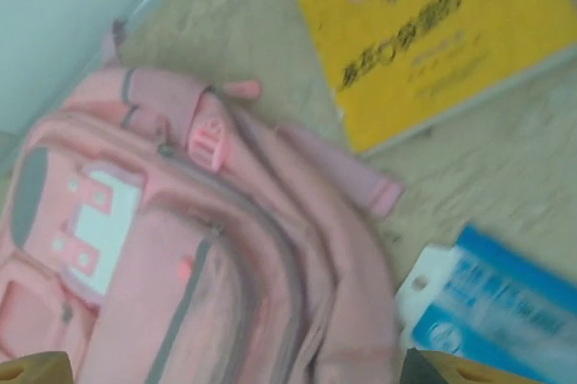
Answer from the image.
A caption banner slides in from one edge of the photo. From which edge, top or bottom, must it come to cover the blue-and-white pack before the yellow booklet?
bottom
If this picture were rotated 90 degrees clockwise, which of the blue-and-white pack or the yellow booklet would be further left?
the blue-and-white pack
